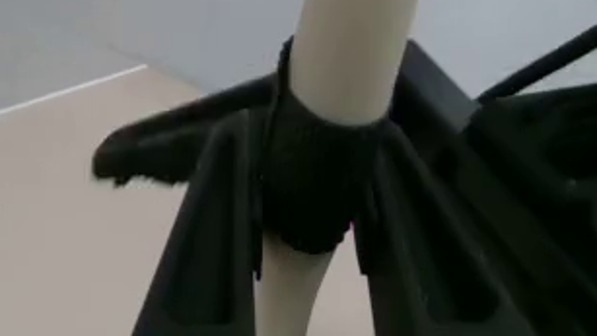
The actual distance between the spot at (22, 195) and the spot at (545, 204) is close to 553 mm.
From the lens, the spot at (275, 255) is about 111 mm away.
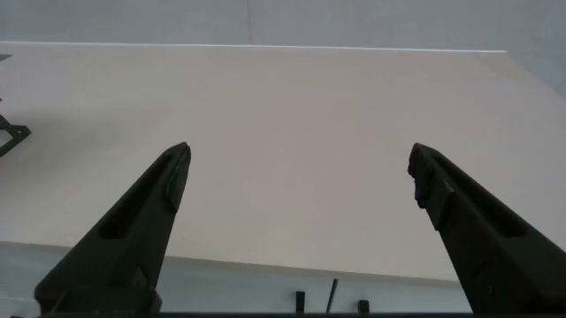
The actual distance between the spot at (257, 208) and the spot at (240, 165) is close to 76 mm.
From the lens, the spot at (323, 27) is about 684 mm away.
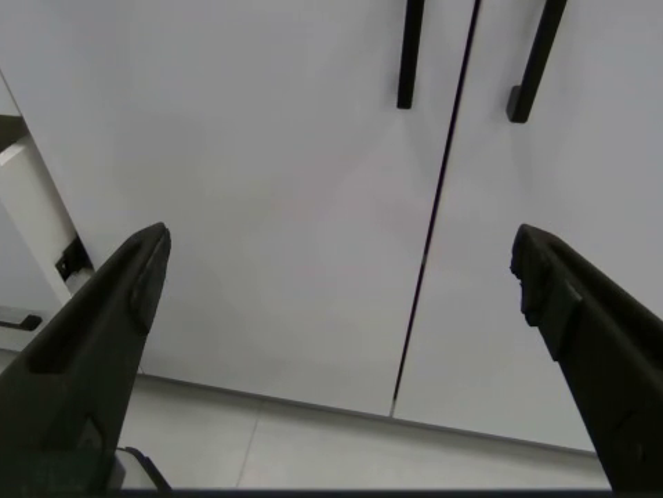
The actual distance between the spot at (456, 80) and the spot at (520, 448) is close to 631 mm.
From the lens, the spot at (520, 448) is about 724 mm away.
